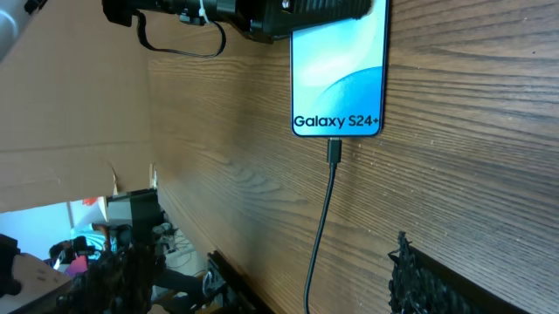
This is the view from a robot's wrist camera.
Prompt: In this picture, the phone is left of the gripper or right?
Response: Right.

Prompt: Estimate the vertical offset, in the gripper's frame, from the end-effector axis to the phone. Measure in m.
Response: Up 0.054 m.

Prompt: how far do the fingers have to go forward to get to the phone
Measure in m.
Response: 0.186 m.

